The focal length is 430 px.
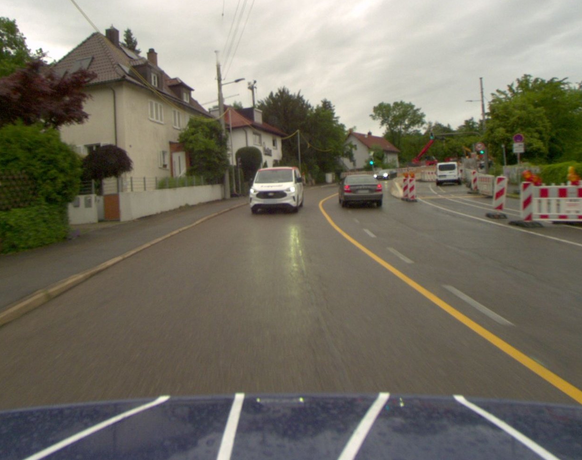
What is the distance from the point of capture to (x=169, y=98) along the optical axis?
24949mm

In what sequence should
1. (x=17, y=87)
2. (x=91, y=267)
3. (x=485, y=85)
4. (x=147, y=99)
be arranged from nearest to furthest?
(x=91, y=267)
(x=17, y=87)
(x=147, y=99)
(x=485, y=85)

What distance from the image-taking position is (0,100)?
46.6ft

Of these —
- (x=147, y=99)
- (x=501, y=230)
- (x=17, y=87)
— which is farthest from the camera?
(x=147, y=99)

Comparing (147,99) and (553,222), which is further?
(147,99)

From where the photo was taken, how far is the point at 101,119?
71.2ft

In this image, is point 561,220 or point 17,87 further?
point 17,87

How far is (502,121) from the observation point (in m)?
45.4

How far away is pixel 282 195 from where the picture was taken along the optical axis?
60.1ft

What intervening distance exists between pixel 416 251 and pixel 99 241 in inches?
310

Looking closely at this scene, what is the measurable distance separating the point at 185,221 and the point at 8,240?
23.9 feet

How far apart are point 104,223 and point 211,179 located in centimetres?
926

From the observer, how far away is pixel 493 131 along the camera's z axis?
46314mm

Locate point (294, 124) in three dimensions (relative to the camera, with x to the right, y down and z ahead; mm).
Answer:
(56, -12917, 51289)

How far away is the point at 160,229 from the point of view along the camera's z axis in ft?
44.1

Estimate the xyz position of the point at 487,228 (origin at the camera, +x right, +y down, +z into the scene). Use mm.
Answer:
(5145, -98, 12292)

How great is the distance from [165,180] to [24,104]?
24.3 feet

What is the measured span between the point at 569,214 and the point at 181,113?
2259cm

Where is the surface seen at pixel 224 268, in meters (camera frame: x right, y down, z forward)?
(-1.28, 0.69, 7.82)

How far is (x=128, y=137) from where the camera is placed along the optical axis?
21589 mm

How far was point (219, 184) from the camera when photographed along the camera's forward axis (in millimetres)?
26799

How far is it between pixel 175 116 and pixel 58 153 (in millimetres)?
17534
